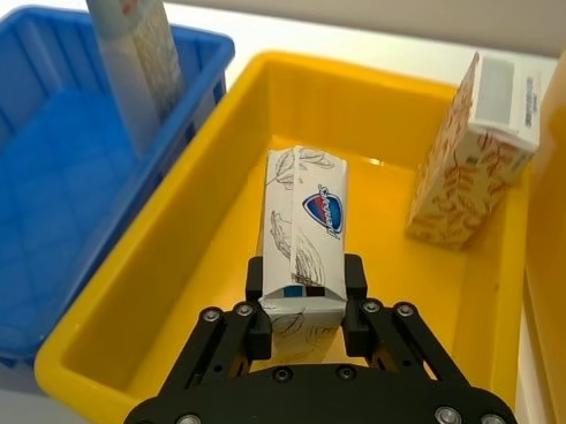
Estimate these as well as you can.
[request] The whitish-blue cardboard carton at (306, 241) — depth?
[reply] 15.1 centimeters
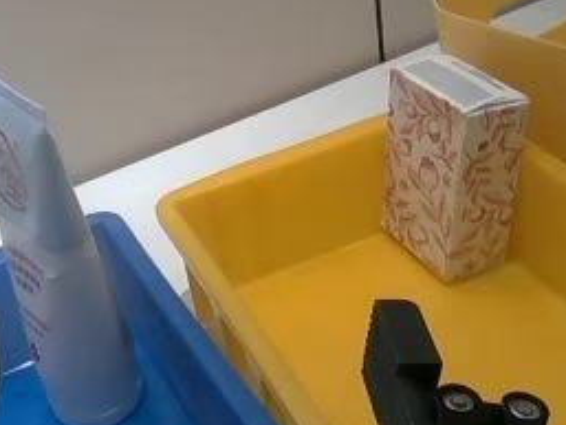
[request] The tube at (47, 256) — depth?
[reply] 29.8 centimeters
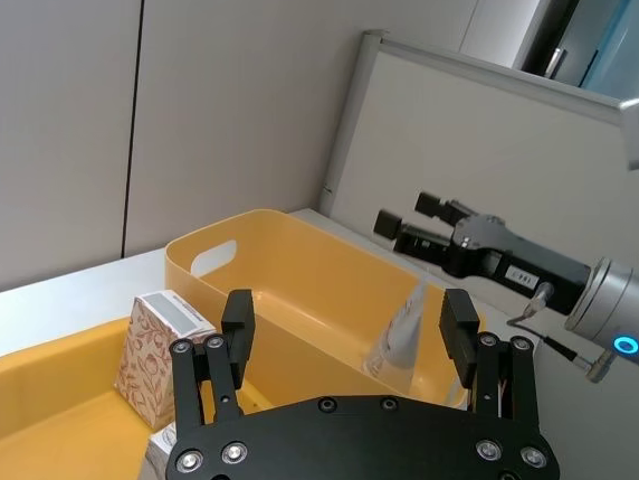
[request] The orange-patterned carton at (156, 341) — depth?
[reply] 35.2 centimeters
